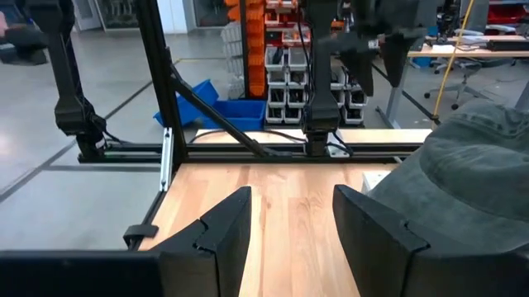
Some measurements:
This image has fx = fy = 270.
Input: If the hand keeps moving straight where it points, how far until the fingertips are level with the hat (inches)?
Output: approximately 5.4 in
Input: Identify whether the hat is left or right of the gripper in the image.
Output: right
